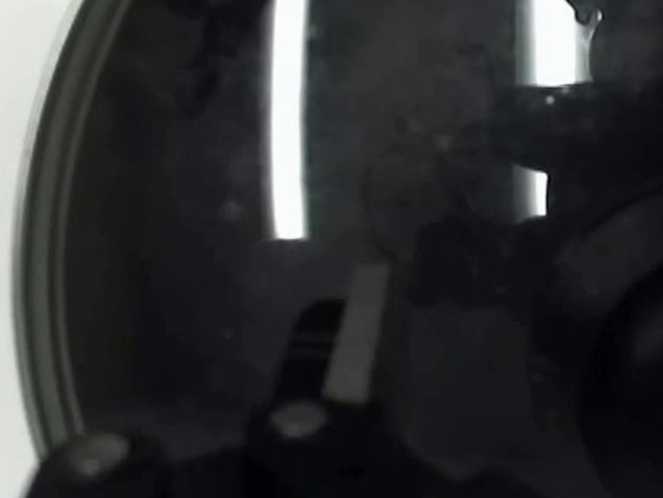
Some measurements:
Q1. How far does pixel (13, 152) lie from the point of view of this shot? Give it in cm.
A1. Estimated at 34.1 centimetres.

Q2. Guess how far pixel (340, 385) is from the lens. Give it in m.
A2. Close to 0.126 metres.

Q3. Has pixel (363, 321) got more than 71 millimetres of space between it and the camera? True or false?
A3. True

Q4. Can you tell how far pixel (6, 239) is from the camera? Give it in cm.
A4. I'd estimate 34.7 centimetres.

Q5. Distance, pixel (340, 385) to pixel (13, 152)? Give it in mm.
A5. 238 millimetres

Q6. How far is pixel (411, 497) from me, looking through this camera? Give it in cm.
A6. About 10.1 centimetres from the camera.

